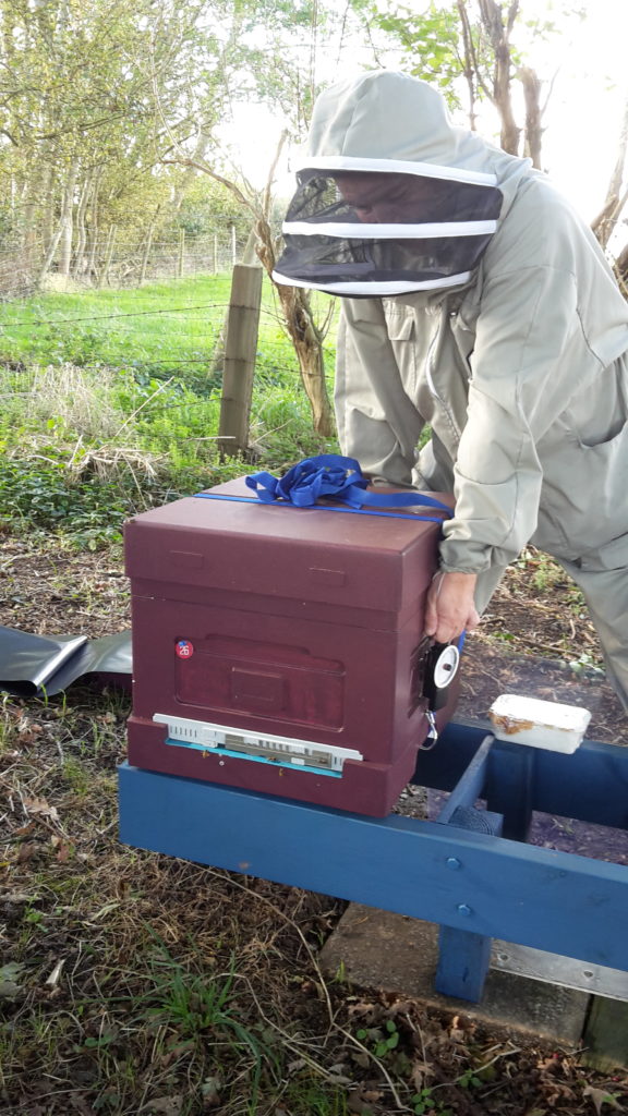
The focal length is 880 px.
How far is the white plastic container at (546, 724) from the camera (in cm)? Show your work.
Endpoints: (488, 713), (586, 732)
Real span ≈ 23.1 cm
Span in the image = √((586 − 488)² + (732 − 713)²) = 100 px
Distance from the camera = focal length × real span ÷ span in the image = 880 × 23.1 ÷ 100 = 203.3 cm
